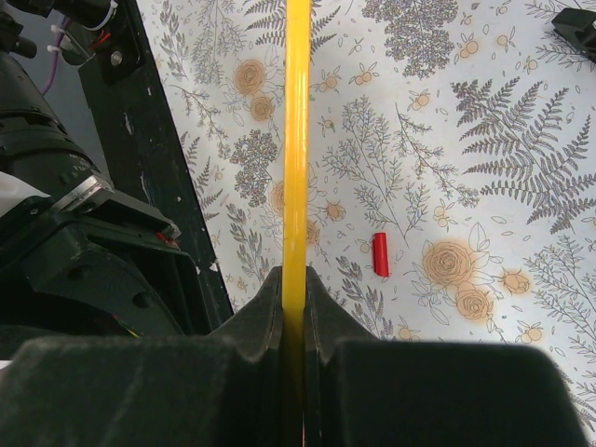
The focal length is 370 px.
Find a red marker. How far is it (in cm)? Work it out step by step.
Pixel: (379, 239)
Edge pixels: (379, 233), (381, 275)
Span in the image = sqrt((381 - 379)^2 + (275 - 233)^2) = 42 px
Real span: about 4.1 cm
Distance = focal length * real span / span in the image = 370 * 4.1 / 42 = 36.1 cm
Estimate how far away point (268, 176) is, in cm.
40.0
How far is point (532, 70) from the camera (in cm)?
30.7
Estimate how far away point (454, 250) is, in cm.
33.0
